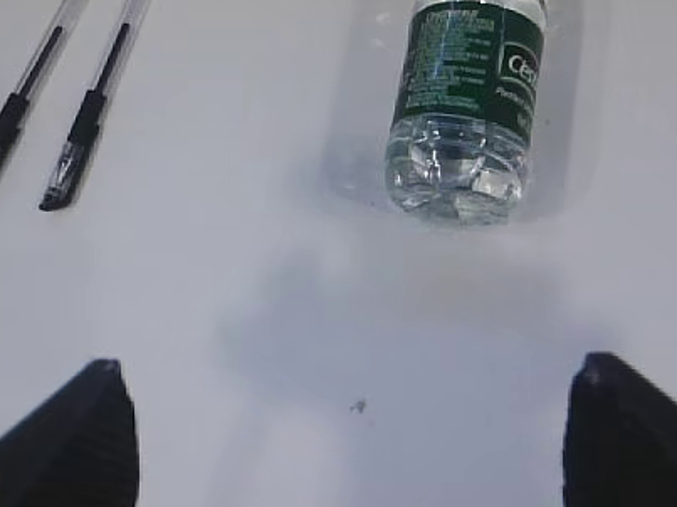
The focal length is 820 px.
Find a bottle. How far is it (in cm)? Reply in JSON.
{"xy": [471, 73], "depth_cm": 33.8}
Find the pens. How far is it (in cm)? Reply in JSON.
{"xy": [22, 89], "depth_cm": 45.1}
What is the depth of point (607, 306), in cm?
35.2
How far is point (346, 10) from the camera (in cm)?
42.9
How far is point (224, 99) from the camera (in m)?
0.428
